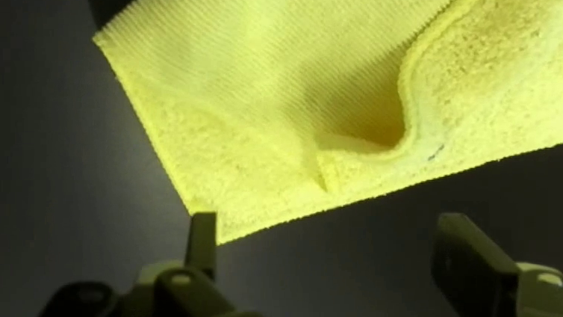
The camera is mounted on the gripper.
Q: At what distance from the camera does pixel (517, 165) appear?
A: 28.6 cm, roughly.
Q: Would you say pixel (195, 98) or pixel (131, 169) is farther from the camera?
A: Pixel (131, 169).
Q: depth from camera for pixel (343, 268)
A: 30.6 cm or so.
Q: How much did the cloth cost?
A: Can't tell from the photo.
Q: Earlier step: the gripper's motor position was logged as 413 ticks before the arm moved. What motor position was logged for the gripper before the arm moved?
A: 413 ticks.
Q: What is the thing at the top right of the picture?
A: A yellow towel.
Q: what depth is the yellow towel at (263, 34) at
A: 18.8 cm or so.
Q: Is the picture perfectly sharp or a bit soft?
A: A bit soft.
